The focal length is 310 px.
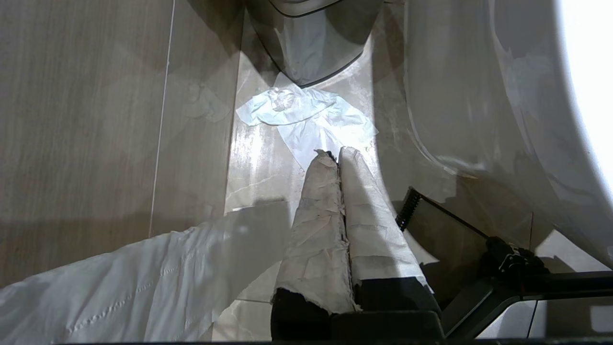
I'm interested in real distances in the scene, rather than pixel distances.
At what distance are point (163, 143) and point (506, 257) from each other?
0.484m

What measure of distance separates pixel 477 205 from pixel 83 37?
0.652 m

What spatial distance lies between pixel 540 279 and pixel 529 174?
0.685 ft

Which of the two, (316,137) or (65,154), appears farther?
(316,137)

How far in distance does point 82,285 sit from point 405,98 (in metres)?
0.619

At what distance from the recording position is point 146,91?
1.012ft

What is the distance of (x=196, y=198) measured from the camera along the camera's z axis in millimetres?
465

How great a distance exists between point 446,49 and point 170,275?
0.488 meters

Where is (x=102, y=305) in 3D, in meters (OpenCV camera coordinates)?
(-0.065, 0.041, 0.098)

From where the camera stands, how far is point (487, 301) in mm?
380

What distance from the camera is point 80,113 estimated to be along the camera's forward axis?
228 mm

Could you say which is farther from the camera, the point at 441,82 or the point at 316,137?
the point at 316,137

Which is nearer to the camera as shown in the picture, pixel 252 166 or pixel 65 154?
pixel 65 154

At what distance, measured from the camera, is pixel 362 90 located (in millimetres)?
619

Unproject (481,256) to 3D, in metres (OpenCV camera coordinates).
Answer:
(0.337, 0.156, 0.598)

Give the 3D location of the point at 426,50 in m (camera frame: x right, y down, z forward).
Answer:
(0.207, -0.217, 0.537)

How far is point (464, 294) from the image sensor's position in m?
0.425

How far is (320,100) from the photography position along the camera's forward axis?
1.974 ft

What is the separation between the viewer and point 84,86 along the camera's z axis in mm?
229

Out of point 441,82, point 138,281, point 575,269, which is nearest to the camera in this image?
point 138,281

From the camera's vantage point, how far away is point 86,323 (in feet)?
0.300

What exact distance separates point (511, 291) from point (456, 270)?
0.767 ft

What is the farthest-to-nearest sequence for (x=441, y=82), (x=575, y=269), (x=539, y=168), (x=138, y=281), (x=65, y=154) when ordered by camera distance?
1. (x=575, y=269)
2. (x=441, y=82)
3. (x=539, y=168)
4. (x=65, y=154)
5. (x=138, y=281)
